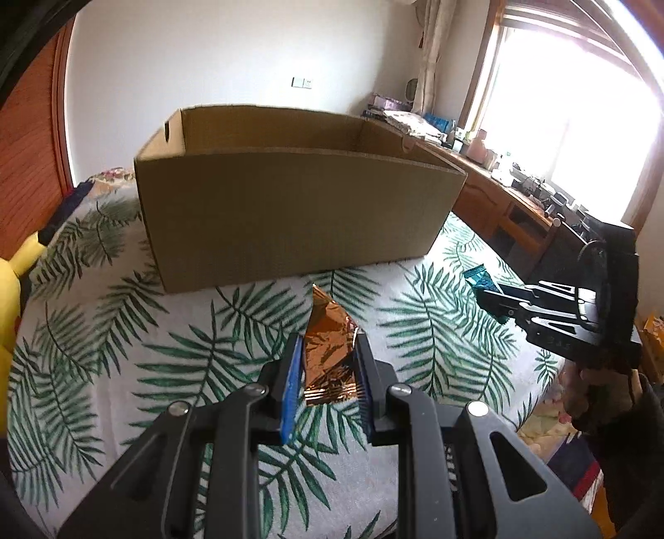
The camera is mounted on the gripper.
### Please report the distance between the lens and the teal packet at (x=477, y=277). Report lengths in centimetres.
21.8 cm

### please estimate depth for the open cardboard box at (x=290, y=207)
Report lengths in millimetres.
179 mm

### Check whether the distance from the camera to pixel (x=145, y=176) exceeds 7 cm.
yes

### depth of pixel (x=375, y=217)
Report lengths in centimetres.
22.4 cm

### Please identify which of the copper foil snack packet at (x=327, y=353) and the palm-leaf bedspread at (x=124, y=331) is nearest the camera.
the copper foil snack packet

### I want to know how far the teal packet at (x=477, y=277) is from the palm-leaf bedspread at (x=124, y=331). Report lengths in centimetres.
31.6 cm

